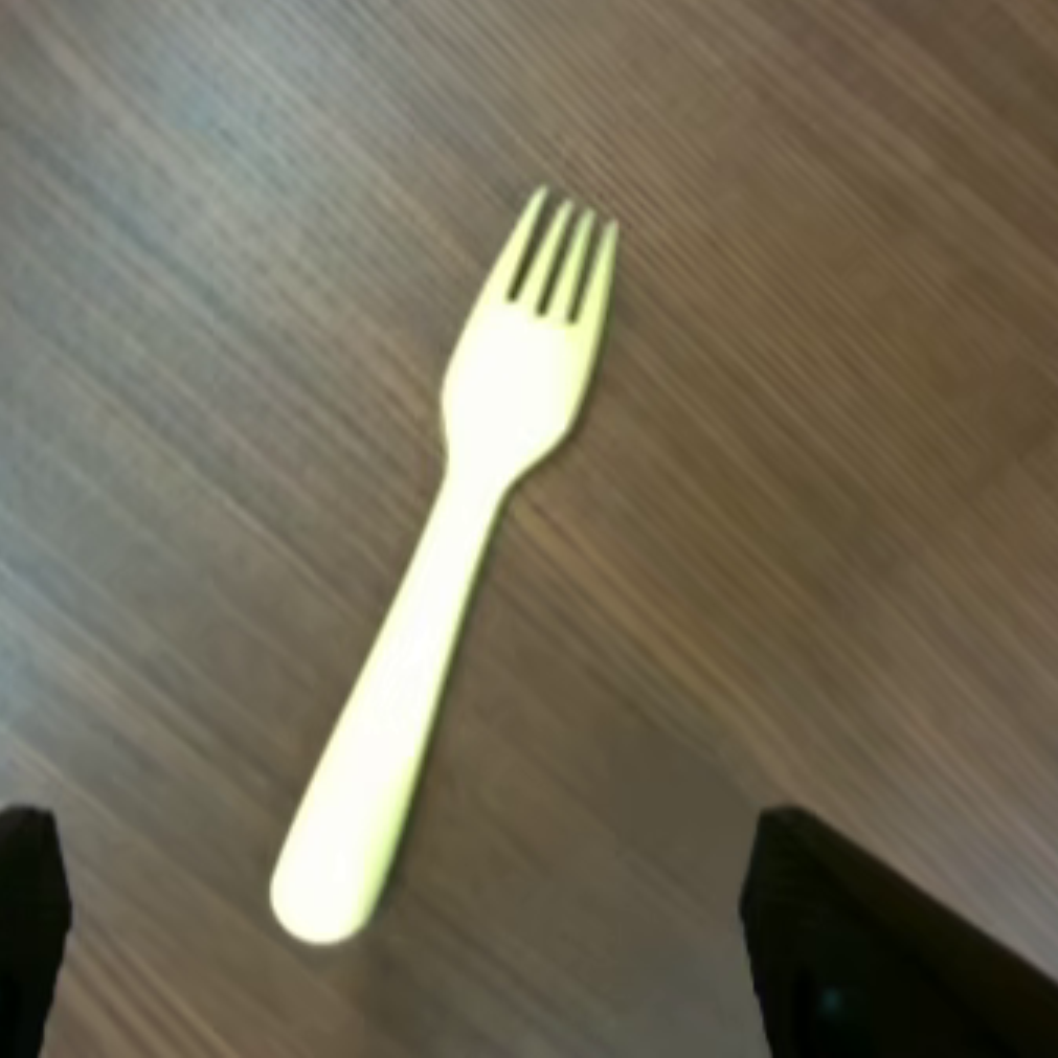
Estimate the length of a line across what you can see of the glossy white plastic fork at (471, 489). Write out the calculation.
Actual size ≈ 16.1 cm
Edges: (291, 932), (586, 211)
Size in pixels = √((586 - 291)² + (932 - 211)²) = 779 px
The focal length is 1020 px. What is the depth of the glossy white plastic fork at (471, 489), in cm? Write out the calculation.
Distance = focal length · actual size / size in pixels = 1020 · 16.1 / 779 = 21.1 cm
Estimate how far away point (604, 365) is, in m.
0.208
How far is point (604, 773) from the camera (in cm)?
21.4
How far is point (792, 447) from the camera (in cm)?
20.8
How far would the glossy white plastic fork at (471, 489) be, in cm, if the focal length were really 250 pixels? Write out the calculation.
Distance = focal length · actual size / size in pixels = 250 · 16.1 / 779 = 5.2 cm
